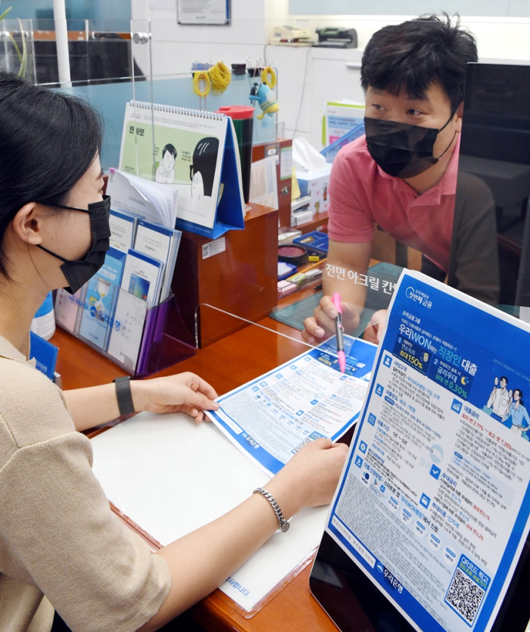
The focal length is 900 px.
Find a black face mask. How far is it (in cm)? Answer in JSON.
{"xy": [97, 247], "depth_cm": 122.6}
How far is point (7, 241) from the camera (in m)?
1.119
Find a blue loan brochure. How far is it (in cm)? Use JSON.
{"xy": [297, 403], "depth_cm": 132.3}
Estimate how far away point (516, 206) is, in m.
1.111
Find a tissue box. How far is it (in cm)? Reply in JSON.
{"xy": [315, 188], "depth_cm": 194.7}
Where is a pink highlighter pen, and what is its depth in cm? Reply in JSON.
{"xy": [339, 331], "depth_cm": 144.2}
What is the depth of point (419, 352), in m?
0.952
